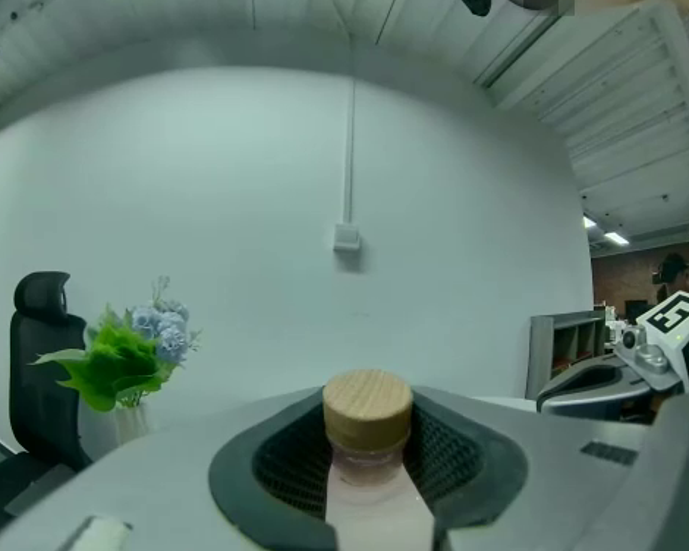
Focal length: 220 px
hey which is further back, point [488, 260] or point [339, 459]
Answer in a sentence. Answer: The farther one is point [488, 260].
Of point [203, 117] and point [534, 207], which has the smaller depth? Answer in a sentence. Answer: Point [203, 117] is the nearer one.
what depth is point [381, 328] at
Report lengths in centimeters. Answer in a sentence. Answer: I'd estimate 76.6 cm.
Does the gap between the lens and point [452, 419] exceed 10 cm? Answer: No
